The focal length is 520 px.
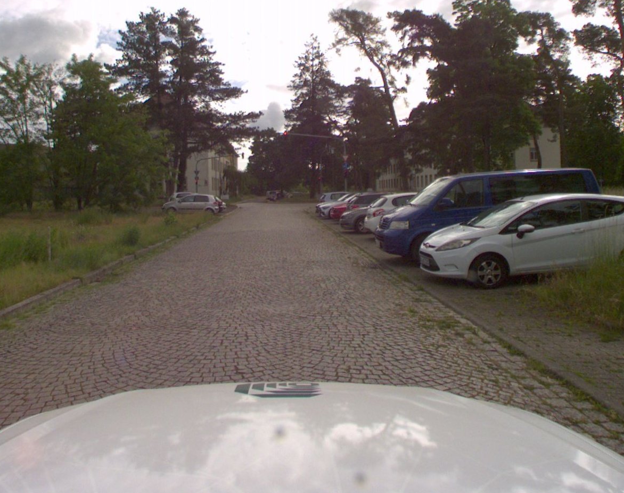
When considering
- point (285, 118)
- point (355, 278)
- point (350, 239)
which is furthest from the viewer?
point (285, 118)

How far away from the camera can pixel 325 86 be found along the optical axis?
72.9 m

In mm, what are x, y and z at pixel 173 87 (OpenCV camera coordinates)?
(-13352, -15016, 47087)

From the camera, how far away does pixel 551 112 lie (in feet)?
212

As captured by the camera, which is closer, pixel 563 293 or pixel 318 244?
pixel 563 293

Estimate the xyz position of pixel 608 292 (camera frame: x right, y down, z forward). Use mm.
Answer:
(3621, 517, 6816)

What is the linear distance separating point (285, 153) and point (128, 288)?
70.0 m

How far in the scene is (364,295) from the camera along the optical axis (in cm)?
819

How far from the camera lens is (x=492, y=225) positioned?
8851mm

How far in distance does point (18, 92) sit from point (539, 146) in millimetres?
64144

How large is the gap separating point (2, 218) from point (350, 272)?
25.5 m

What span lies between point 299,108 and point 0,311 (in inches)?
2817

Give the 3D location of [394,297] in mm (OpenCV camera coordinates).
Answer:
(1213, 736, 8119)

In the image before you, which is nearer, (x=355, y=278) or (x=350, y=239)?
(x=355, y=278)

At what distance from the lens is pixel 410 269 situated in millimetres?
10799

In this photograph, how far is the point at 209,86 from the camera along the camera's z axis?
2145 inches

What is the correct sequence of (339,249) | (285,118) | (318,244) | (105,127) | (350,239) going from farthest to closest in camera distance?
(285,118) > (105,127) > (350,239) > (318,244) > (339,249)

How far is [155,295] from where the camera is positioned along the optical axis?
311 inches

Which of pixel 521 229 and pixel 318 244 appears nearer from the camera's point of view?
pixel 521 229

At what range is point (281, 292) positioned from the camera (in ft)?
26.7

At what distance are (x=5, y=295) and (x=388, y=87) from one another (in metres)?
49.7

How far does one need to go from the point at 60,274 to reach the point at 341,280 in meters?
5.21

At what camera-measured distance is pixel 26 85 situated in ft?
99.5
